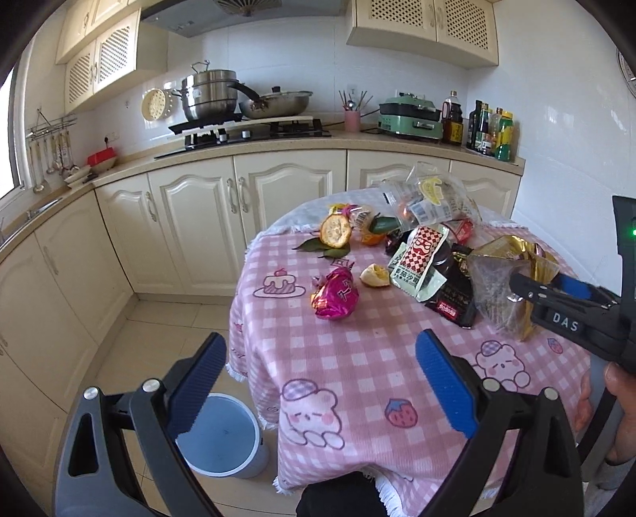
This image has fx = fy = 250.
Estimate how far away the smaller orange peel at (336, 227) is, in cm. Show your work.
Actual size ≈ 4.5 cm
Edges: (329, 245), (343, 214)
Size in the image = √((343 - 329)² + (245 - 214)²) = 34 px
Distance from the camera = focal length × actual size / size in the image = 250 × 4.5 / 34 = 33.1 cm
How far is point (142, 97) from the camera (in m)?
0.97
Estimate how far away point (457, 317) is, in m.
0.21
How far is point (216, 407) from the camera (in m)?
0.58
